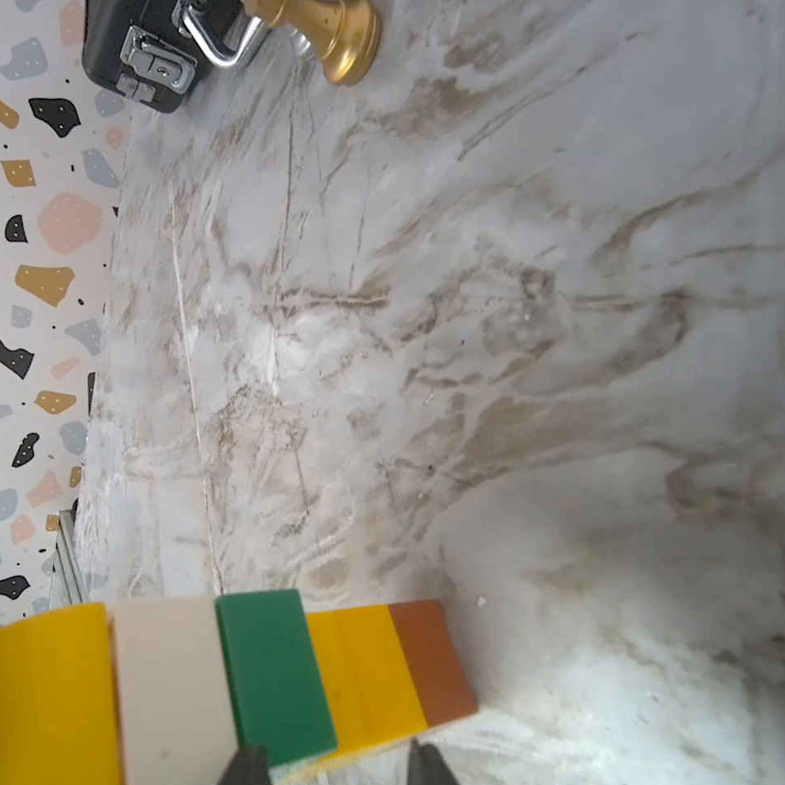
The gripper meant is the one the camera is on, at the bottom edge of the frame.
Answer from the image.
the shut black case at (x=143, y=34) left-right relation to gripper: left
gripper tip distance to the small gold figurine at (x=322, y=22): 8.8 inches
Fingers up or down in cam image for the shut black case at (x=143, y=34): up
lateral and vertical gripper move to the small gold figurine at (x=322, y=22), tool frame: 0.3 inches to the left, 5.2 inches up
